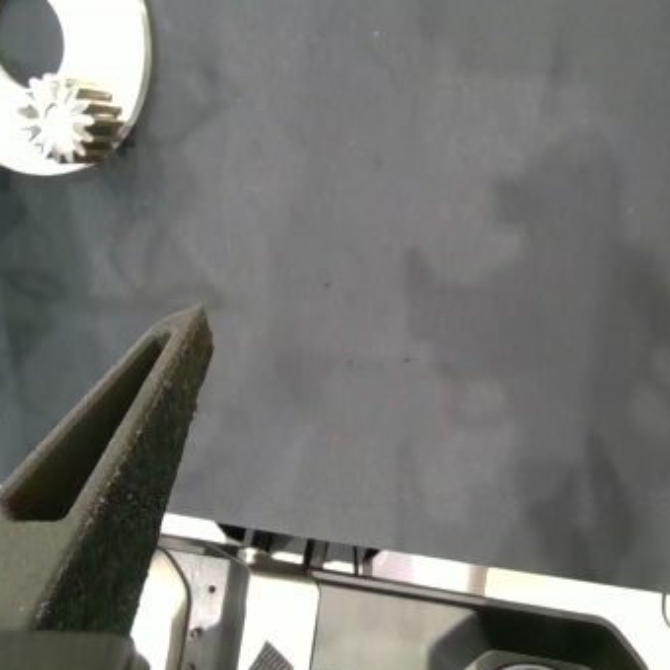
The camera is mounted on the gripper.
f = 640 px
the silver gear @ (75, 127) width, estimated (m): 0.045
